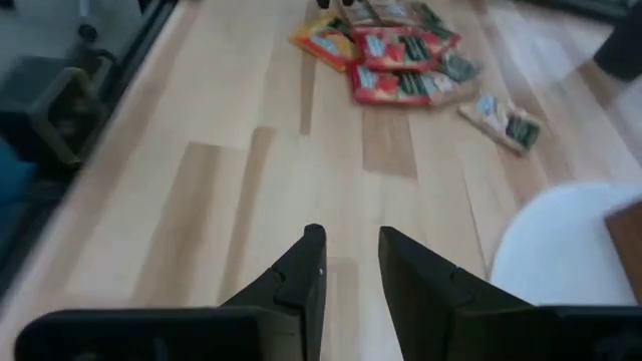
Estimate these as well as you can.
1. Identify the one closer to the camera: pixel 309,285 or pixel 98,297.
[1] pixel 98,297 [2] pixel 309,285
[2] pixel 309,285
2. Which one is closer up, pixel 536,201 or pixel 485,119?
[1] pixel 485,119 [2] pixel 536,201
[2] pixel 536,201
3. What depth would a depth sensor at the camera report for pixel 10,230?
[1] 48.6 in [2] 6.8 in [3] 13.1 in [4] 25.2 in
[2] 6.8 in
4. How far are pixel 10,230 and pixel 98,297 from each other?
[1] 2.5 in [2] 1.3 in [3] 0.7 in [4] 0.4 in
[1] 2.5 in
5. Which one is closer up, pixel 337,307 or pixel 338,181?
[1] pixel 338,181 [2] pixel 337,307
[2] pixel 337,307
6. What is the true 3D distance from pixel 485,119 to pixel 337,307?
[1] 44.6 in [2] 9.3 in [3] 20.4 in
[2] 9.3 in
7. need distance pixel 338,181 to pixel 309,285
[1] 20.2 in [2] 6.9 in [3] 11.8 in [4] 34.7 in
[2] 6.9 in
